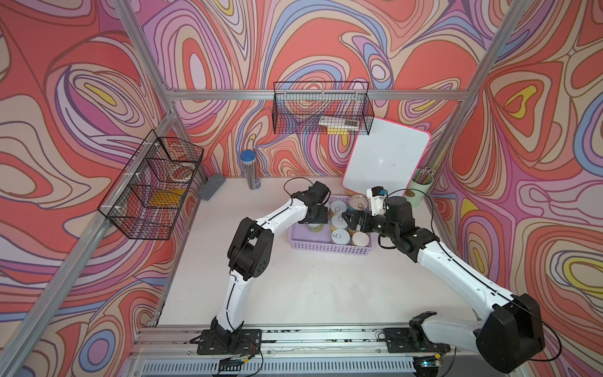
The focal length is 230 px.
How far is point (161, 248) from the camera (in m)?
0.91
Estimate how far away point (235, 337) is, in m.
0.65
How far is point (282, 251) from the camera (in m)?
0.96
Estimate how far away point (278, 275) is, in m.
0.90
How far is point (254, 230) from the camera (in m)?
0.59
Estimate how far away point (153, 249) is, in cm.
86.0
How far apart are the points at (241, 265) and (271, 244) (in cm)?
9.6
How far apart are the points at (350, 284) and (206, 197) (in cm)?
77.2
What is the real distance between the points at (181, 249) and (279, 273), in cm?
46.6
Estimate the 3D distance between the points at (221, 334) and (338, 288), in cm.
42.3
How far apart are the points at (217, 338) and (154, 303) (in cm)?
38.1
